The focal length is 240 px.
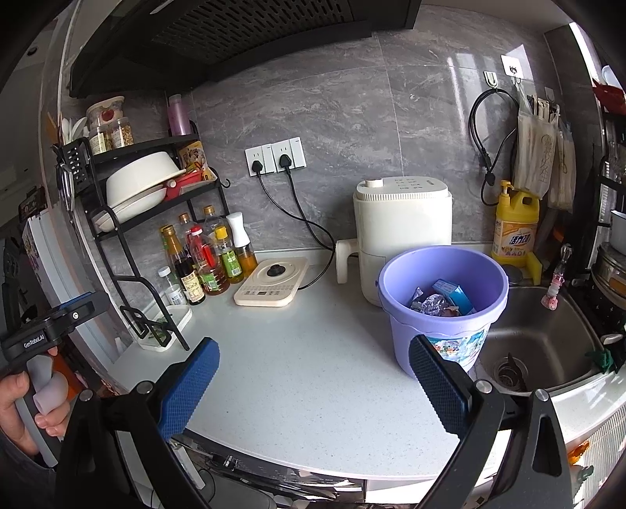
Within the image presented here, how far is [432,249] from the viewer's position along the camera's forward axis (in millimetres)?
376

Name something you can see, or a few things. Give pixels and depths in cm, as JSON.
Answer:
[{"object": "purple bucket", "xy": [442, 309], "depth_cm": 31.2}]

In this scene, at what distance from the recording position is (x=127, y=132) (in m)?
0.37

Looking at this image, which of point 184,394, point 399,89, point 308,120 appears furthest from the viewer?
point 308,120

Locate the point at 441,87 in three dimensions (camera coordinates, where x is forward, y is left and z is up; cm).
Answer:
(41.1, -32.3, 45.8)

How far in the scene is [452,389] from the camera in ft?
0.21

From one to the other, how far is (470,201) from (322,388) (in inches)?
23.47

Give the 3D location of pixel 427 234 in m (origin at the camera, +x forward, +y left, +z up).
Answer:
(0.401, -0.208, 0.062)

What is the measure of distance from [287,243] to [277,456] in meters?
0.61

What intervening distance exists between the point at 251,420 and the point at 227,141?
0.72 metres

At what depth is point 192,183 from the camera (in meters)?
0.58

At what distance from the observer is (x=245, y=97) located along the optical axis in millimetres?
544

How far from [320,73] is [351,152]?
0.24 metres

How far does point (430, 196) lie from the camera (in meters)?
0.37

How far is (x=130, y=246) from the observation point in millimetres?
540

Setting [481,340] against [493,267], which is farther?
[493,267]

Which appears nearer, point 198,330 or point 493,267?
point 493,267

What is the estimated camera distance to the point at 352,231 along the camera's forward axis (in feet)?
2.25
